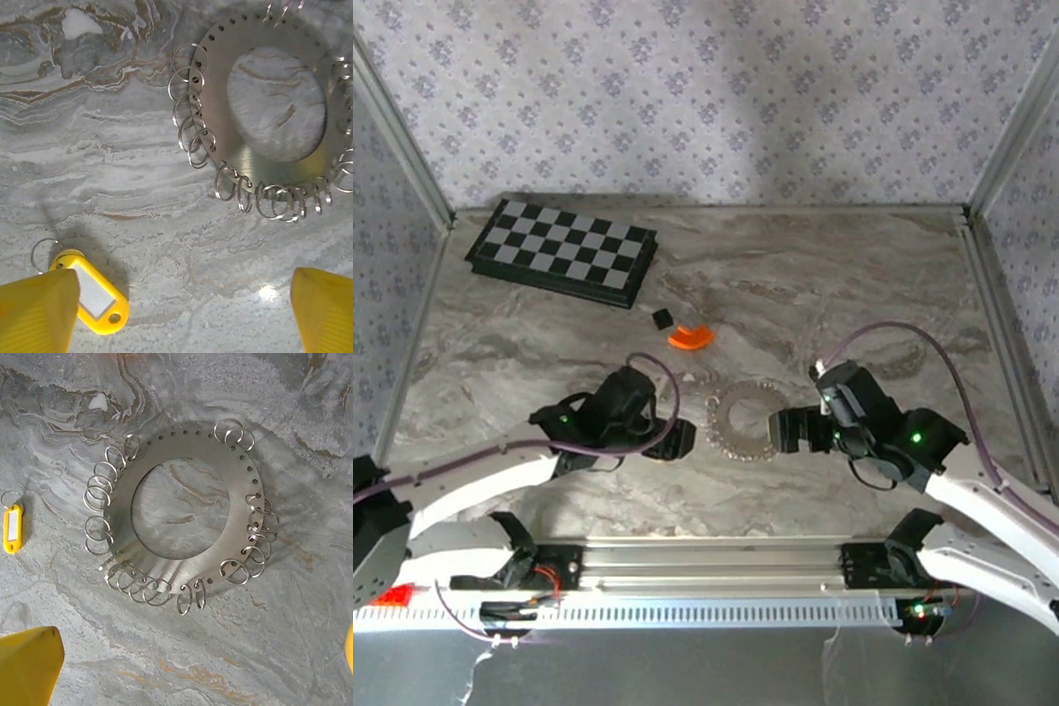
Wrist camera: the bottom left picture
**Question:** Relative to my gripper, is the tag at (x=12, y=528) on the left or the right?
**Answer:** left

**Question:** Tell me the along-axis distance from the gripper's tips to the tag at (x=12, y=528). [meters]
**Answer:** about 0.183 meters

